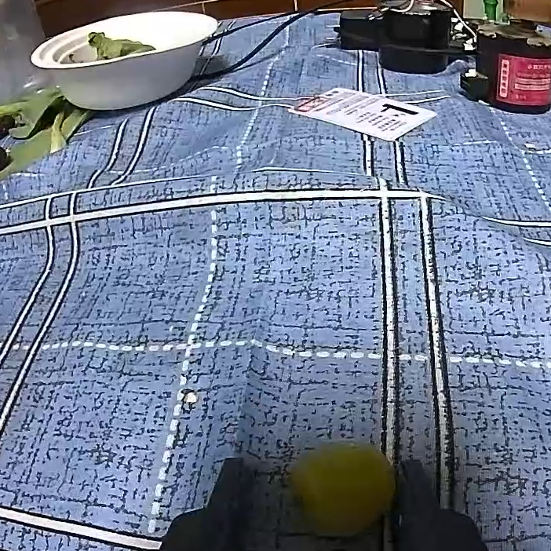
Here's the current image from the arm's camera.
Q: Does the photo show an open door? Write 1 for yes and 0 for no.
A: 0
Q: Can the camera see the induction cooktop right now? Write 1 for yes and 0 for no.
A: 0
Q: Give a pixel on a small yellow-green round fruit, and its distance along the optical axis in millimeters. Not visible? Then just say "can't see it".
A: (x=341, y=487), 110 millimeters
